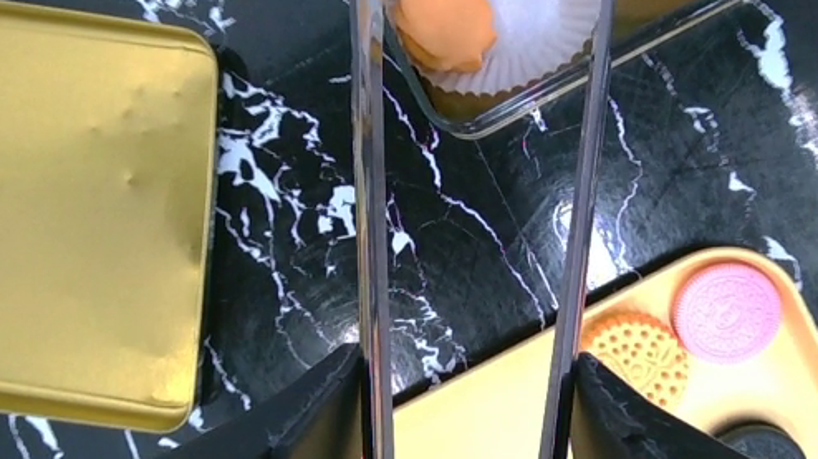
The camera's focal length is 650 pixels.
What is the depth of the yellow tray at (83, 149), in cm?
28.5
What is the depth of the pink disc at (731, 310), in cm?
26.8
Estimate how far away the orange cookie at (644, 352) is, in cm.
27.8
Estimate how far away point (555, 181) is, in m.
0.278
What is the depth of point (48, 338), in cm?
29.4
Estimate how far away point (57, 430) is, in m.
0.304
